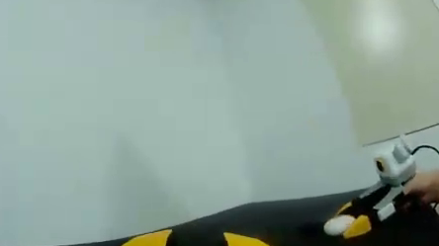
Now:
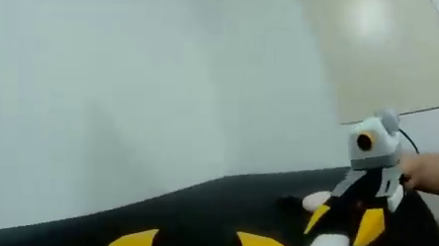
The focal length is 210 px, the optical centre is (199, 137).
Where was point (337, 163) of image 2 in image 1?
[357, 186]
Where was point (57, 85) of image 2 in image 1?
[84, 113]
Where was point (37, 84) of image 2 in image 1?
[63, 111]
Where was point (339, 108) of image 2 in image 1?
[358, 131]
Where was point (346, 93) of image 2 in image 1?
[364, 115]
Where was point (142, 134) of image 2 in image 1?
[168, 163]
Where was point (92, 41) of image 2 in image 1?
[117, 71]
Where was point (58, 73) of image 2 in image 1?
[85, 101]
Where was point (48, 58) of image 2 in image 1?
[75, 86]
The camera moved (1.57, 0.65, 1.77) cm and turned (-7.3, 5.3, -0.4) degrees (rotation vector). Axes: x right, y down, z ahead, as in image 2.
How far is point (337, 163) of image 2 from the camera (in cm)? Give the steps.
Same point in image 1: (357, 186)
Lens distortion: too large to triangulate
Estimated depth ≈ 63.0 cm
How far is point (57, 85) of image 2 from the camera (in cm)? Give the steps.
Same point in image 1: (84, 113)
Lens distortion: too large to triangulate
Estimated depth ≈ 46.7 cm
